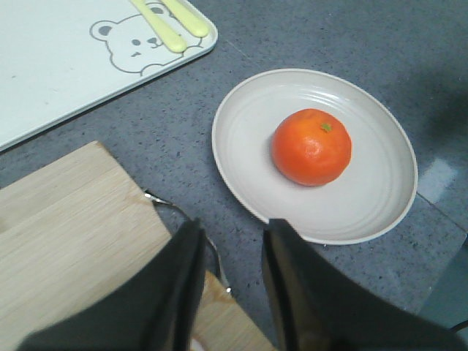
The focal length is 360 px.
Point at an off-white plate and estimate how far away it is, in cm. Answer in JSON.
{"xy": [356, 208], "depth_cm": 34.3}
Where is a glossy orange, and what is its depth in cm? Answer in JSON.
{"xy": [311, 142], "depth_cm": 30.8}
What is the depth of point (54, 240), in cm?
27.0
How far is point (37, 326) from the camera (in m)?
0.239
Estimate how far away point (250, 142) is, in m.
0.367
